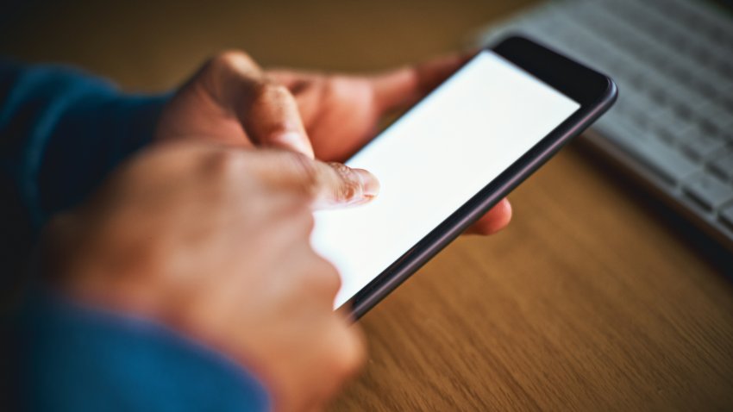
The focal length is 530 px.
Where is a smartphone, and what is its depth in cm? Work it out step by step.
Pixel: (455, 163)
Opposite edges: (336, 297), (569, 59)
Apparent size = sqrt((569 - 336)^2 + (297 - 59)^2) = 333 px
True size: about 12.2 cm
Distance = focal length * true size / apparent size = 530 * 12.2 / 333 = 19.4 cm
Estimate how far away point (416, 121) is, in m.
0.217
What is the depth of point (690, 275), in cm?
18.6
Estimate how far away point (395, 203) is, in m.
0.194
